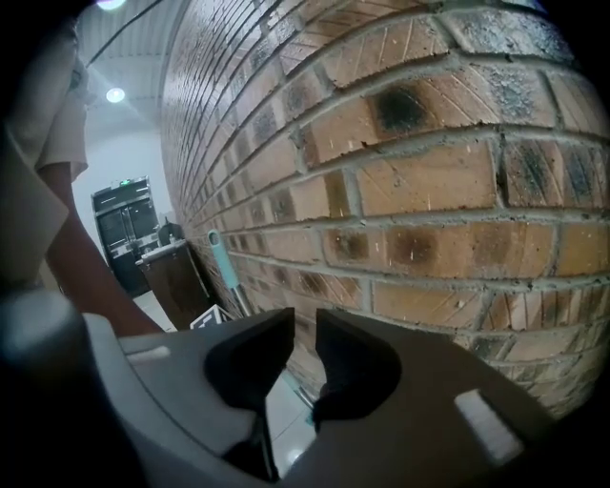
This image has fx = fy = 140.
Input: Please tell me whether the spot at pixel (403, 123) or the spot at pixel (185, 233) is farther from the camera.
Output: the spot at pixel (185, 233)
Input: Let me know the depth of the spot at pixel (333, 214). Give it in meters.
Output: approximately 0.152 metres
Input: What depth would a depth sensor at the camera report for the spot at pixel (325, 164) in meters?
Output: approximately 0.136 metres
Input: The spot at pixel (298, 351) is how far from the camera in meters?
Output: approximately 0.381 metres
